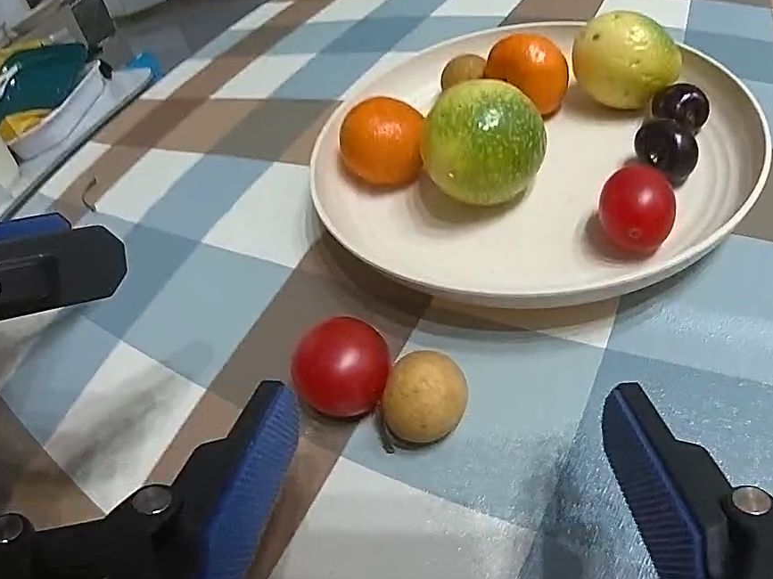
If we cropped this photo down to only its right half, would the part of the plate at (538,248) still be in it? -> Yes.
Which border of the image, left or right, is nearer to the plate at (538,248)? -> Right.
